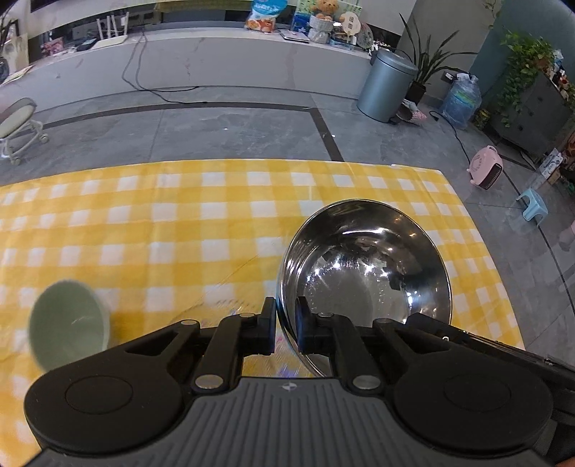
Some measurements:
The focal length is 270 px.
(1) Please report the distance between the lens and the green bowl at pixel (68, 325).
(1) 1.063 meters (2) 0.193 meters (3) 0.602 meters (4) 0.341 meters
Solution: (2)
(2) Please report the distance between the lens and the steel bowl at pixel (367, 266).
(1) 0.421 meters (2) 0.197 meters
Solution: (2)
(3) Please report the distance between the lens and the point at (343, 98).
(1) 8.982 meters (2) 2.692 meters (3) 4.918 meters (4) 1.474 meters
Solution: (4)
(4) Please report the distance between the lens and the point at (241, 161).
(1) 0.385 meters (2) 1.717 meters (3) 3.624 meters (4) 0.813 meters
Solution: (1)
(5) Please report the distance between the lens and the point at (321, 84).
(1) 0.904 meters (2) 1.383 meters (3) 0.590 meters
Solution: (2)
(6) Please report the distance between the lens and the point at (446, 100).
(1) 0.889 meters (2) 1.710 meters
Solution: (2)
